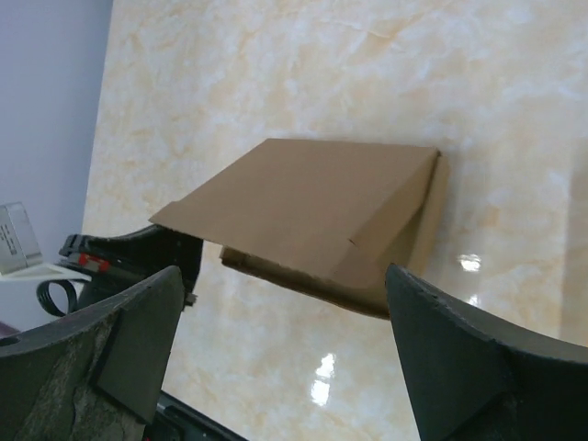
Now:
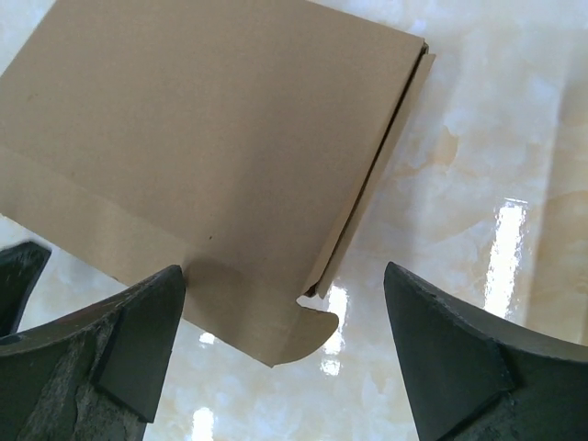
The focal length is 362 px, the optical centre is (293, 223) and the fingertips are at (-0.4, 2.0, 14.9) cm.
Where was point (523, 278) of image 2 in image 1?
[553, 307]
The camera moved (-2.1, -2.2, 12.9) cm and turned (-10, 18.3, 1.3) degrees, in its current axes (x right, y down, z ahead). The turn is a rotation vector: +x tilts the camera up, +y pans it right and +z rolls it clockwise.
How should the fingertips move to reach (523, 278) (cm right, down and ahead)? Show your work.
Match in image 1: (553, 307)
Lens distortion: small
Corrected for the turn = (553, 307) rotated by (10, -18.3, -1.3) degrees = (404, 231)
Disparity in x = 404 - 523 = -119 px
Pixels from centre = 404 - 293 = 111 px
Depth = (focal length * move right - pixels from centre * move ahead) / disparity = (362 * (-2.1) - 111 * 12.9) / (-119) = (-760.2 - 1431.9) / (-119) = -2192.1 / (-119) = 18.4 cm
Right of the camera ≈ 11.8 cm
Down from the camera ≈ 2.9 cm
From the fingertips = (right, down, depth) - fingertips = (11.8, 2.9, 18.4) - (-0.4, 2.0, 14.9) = (12.2, 0.9, 3.5) cm
If I closed now, would that point be between the fingertips? no
